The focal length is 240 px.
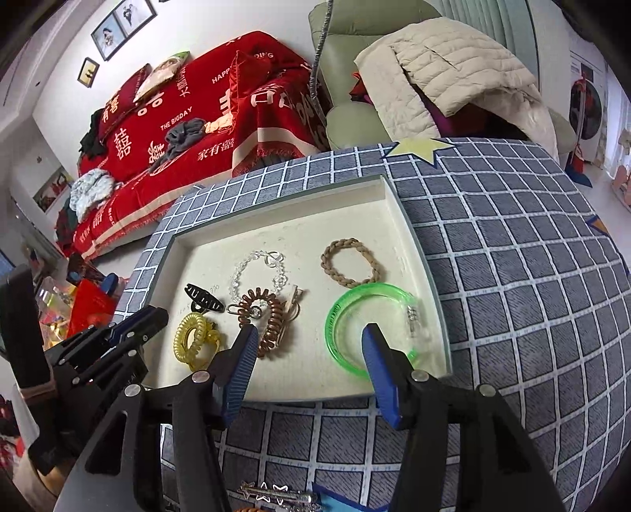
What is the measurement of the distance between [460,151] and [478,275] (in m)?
0.229

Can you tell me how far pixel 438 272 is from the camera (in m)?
0.193

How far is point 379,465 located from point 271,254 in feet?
0.743

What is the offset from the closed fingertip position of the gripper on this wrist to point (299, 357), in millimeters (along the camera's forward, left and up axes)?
(57, 9, -34)

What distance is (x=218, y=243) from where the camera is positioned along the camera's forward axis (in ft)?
1.019

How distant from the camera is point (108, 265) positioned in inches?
60.59

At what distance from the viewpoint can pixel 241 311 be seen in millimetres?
203

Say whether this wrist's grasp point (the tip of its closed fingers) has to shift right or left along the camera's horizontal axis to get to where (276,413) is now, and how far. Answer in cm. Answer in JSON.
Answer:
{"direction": "left", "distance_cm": 2.7}

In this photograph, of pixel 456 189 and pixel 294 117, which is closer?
pixel 456 189

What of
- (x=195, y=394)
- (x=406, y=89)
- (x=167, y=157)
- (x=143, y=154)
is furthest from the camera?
(x=143, y=154)

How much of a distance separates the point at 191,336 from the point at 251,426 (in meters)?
0.118

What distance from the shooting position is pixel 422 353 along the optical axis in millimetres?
157

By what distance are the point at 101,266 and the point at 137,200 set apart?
1066 mm

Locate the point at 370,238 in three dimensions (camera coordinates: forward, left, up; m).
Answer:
(0.238, -0.062, 0.030)

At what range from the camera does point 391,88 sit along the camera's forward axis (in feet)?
1.545

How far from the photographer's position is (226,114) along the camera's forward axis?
115.2 cm

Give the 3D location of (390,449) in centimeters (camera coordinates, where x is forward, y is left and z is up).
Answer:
(12.5, -5.6, -12.4)

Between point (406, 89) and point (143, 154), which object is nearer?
point (406, 89)

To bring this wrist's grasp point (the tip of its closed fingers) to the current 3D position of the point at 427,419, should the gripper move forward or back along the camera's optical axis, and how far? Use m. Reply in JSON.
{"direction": "back", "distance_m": 0.078}

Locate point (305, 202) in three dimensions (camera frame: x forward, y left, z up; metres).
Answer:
(0.272, 0.003, 0.077)

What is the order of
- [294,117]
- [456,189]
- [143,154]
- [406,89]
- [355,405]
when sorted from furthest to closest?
[143,154]
[294,117]
[406,89]
[456,189]
[355,405]

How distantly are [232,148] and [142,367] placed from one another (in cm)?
97.5

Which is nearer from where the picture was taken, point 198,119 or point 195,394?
point 195,394

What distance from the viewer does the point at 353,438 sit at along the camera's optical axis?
13.8 centimetres

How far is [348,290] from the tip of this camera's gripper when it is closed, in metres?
0.073

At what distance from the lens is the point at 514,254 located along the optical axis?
172mm

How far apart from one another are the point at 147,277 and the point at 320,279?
0.287m
